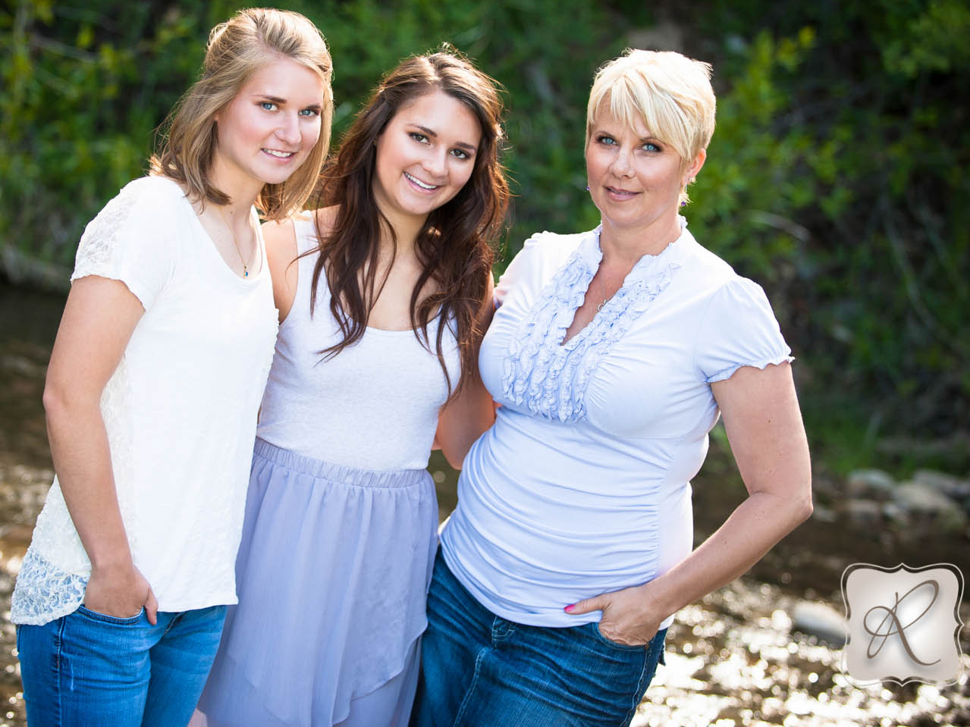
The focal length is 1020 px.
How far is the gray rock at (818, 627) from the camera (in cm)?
412.9
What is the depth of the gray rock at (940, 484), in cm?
635.2
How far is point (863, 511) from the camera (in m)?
5.723
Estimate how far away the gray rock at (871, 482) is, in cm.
614.1
